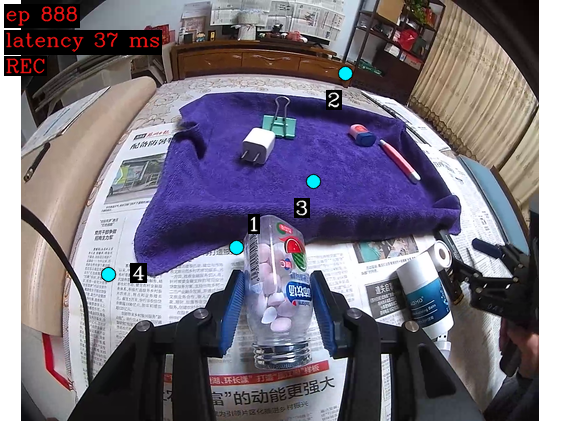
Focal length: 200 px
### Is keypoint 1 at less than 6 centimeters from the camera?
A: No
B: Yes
A: No

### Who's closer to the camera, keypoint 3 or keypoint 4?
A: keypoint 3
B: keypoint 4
B: keypoint 4

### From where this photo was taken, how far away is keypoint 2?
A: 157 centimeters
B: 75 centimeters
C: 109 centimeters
A: 157 centimeters

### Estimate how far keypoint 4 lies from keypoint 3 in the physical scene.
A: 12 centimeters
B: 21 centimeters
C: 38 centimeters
B: 21 centimeters

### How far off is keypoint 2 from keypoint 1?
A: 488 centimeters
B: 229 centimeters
B: 229 centimeters

